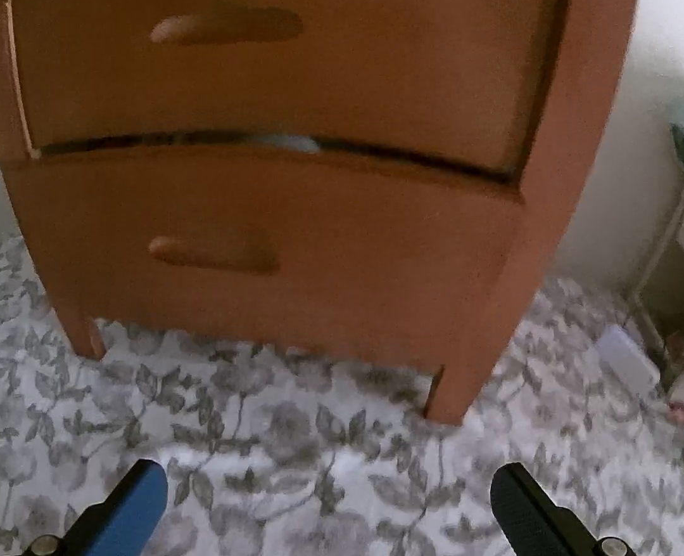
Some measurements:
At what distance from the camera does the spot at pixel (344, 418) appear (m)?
Maybe 0.374 m.
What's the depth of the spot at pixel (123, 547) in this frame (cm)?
Somewhere near 5.9 cm.
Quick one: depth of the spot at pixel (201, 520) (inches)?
It's 10.7 in away.
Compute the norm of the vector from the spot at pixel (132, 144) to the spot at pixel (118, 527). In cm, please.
Best guess: 26.2 cm.
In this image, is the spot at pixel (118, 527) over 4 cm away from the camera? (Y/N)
Y
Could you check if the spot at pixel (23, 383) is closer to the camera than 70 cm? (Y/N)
Y
